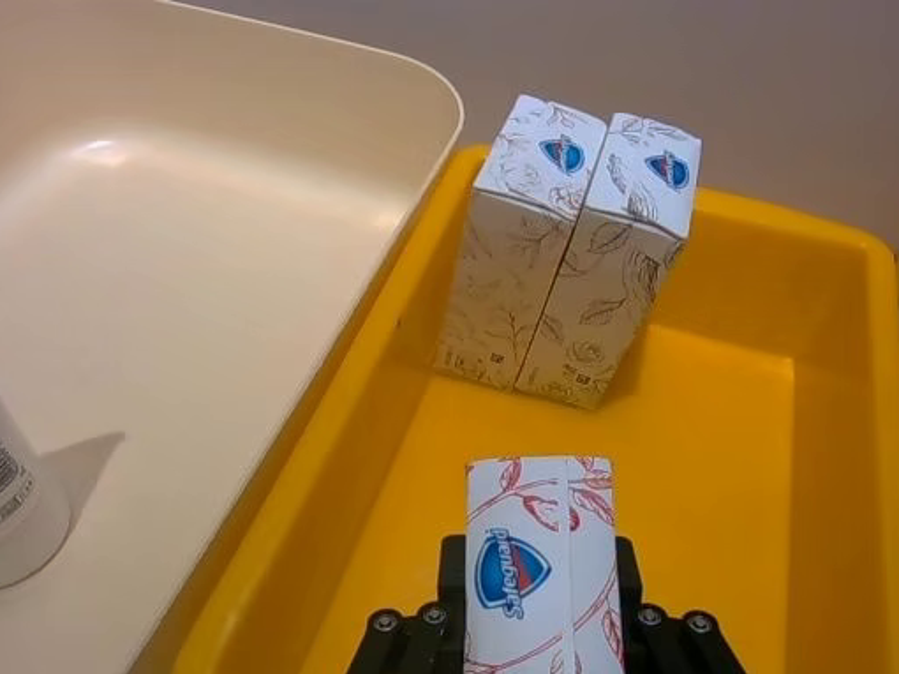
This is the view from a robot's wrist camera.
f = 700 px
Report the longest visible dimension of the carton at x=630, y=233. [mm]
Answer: 110 millimeters.
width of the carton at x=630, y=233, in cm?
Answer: 3.3 centimeters.
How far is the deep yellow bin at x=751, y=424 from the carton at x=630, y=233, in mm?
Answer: 122 millimeters.
